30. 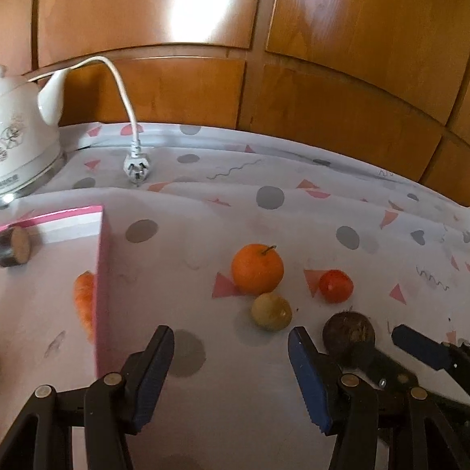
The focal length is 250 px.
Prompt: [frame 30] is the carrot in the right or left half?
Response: left

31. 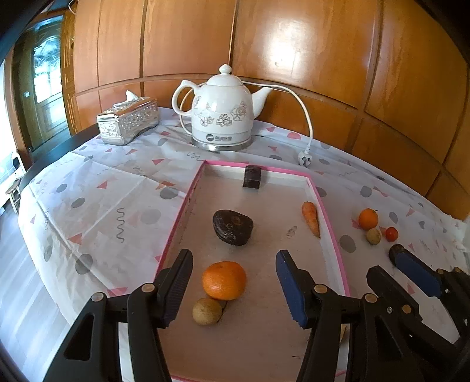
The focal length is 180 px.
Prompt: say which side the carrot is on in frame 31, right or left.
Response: right

